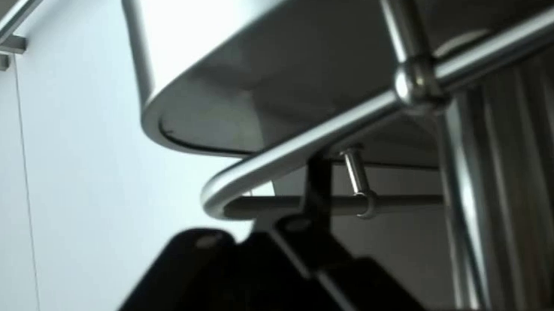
How far back from the lens is the surface at x=186, y=280? 0.105 m.
Between the surface at x=2, y=241 and the surface at x=497, y=123, which is at greater depth? The surface at x=2, y=241.
Report the depth value at the surface at x=221, y=300. 0.114 m.
please estimate depth for the surface at x=130, y=196 0.467 m.
Answer this for the image: the surface at x=64, y=108 closer to the camera than the surface at x=331, y=10? No.
